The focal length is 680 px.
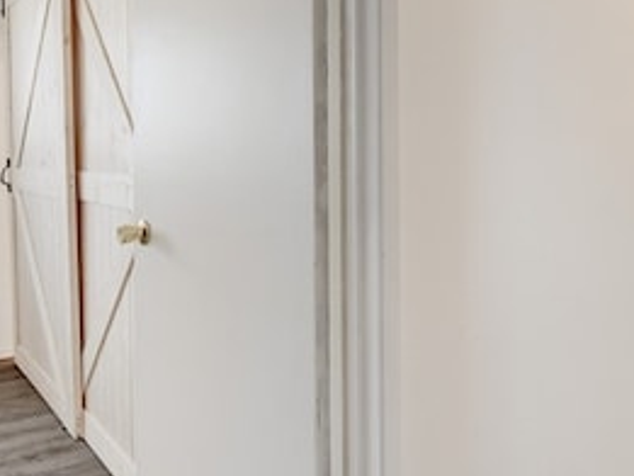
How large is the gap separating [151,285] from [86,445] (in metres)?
1.55

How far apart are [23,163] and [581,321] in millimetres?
3316

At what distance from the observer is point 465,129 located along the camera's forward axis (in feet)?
4.74

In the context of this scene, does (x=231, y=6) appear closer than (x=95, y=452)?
Yes

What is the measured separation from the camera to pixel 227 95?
161 cm

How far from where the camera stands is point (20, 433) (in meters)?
3.45

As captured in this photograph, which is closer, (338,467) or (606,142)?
(338,467)

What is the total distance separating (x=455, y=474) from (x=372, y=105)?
815mm

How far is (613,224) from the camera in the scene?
1776mm

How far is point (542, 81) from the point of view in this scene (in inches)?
61.7

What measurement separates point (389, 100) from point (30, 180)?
3044 millimetres

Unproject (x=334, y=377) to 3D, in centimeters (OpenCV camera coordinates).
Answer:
(5, 28, 145)

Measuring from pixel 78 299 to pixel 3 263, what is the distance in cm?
163

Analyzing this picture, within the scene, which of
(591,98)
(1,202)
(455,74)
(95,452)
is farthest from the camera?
(1,202)

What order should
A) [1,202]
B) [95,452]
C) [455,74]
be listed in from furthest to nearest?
[1,202]
[95,452]
[455,74]

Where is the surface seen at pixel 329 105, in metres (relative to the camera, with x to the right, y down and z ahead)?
(0.03, -0.27, 1.38)

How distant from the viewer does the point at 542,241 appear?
162 centimetres

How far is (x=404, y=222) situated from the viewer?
1.37m

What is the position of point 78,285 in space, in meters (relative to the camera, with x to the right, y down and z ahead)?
(-1.01, 0.18, 3.22)

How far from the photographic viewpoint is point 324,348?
4.75ft

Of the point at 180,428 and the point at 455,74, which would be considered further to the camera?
the point at 180,428

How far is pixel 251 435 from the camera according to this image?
5.43ft

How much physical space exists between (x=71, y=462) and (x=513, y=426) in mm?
2117
